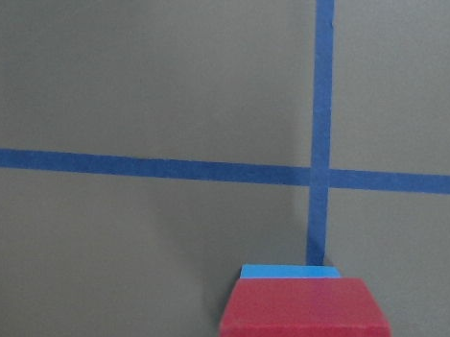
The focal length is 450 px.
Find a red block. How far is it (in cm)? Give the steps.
Pixel: (277, 315)
Edge pixels: (224, 315), (383, 315)
Apparent size = 383 - 224 = 159 px
True size ≈ 5.4 cm
Depth = focal length * true size / apparent size = 450 * 5.4 / 159 = 15.3 cm
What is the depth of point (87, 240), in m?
0.235
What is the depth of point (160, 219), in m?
0.236
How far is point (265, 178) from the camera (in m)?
0.238
